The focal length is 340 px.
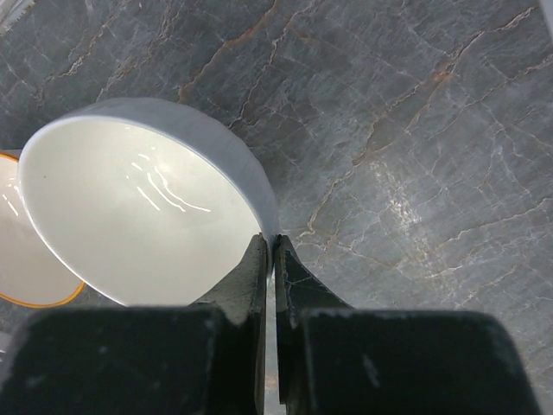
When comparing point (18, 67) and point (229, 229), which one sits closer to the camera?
point (229, 229)

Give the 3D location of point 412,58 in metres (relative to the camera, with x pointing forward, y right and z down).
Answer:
(0.190, 0.077, -0.085)

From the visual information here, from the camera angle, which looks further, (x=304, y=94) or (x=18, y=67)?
(x=18, y=67)

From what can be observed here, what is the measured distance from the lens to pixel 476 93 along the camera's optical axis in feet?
0.62

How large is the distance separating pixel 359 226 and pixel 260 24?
14.1cm

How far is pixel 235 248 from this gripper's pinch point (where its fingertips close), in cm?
3.3

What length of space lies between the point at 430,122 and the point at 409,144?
0.056ft

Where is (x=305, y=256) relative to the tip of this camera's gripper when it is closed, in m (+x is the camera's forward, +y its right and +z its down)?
(0.096, 0.023, 0.018)

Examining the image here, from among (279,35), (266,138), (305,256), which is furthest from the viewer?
(305,256)

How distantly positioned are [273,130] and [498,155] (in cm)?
13.7

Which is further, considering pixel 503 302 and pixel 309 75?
pixel 503 302

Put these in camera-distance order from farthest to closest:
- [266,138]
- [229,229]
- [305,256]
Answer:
[305,256], [266,138], [229,229]

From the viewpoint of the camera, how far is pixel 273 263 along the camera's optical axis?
0.359ft

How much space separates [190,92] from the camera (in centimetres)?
21.8

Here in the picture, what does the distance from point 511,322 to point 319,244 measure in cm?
14.7

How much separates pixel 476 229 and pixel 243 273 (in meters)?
0.18

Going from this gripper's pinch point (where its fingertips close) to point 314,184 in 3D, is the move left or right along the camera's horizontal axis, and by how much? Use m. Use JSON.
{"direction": "right", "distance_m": 0.027}

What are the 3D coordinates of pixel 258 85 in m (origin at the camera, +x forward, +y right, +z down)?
(0.210, -0.011, -0.077)

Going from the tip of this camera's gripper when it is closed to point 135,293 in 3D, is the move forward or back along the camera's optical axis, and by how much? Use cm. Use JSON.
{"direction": "forward", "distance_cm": 3.3}

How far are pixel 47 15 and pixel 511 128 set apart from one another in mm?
297

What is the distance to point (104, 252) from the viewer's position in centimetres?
17.7

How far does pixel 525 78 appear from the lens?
184 millimetres

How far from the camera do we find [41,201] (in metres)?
0.15

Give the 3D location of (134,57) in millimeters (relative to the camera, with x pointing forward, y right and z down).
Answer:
(216, -92, -98)

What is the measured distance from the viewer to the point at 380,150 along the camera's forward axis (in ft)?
0.69

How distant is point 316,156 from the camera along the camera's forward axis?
21.8 centimetres

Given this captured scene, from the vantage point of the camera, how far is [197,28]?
0.20 metres
